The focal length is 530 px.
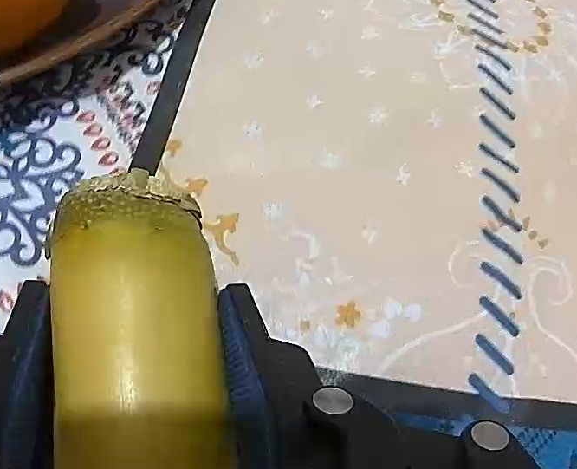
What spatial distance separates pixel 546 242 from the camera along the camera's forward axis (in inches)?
5.84

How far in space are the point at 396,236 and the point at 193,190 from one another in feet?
0.184

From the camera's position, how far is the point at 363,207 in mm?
145

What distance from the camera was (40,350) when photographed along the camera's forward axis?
9.3 cm

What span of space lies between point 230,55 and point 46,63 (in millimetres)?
59

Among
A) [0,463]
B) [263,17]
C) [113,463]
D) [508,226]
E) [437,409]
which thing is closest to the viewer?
[0,463]

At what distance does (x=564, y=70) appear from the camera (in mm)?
179

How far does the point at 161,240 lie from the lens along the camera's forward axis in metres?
0.105

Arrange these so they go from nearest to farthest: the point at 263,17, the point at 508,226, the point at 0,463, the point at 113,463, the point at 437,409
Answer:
the point at 0,463 < the point at 113,463 < the point at 437,409 < the point at 508,226 < the point at 263,17

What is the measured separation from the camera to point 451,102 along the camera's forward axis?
6.49 inches

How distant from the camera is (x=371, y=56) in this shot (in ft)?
0.554

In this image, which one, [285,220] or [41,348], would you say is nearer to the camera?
[41,348]

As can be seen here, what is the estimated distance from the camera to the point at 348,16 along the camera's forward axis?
0.578 ft

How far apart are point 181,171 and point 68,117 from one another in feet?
0.121

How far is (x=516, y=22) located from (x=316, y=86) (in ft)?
0.311

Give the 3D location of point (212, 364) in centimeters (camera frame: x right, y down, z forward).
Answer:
(-1.4, 2.5, 10.1)

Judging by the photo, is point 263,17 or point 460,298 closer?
point 460,298

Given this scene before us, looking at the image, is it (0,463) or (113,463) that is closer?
(0,463)

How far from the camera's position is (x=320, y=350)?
12.8cm

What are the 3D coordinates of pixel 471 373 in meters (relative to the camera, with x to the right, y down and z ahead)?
(0.049, 0.036, 0.130)

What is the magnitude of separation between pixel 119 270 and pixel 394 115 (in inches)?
3.89

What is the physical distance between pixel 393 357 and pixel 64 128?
0.108 metres

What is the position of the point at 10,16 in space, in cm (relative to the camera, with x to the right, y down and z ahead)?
(-7.2, -5.8, 12.0)
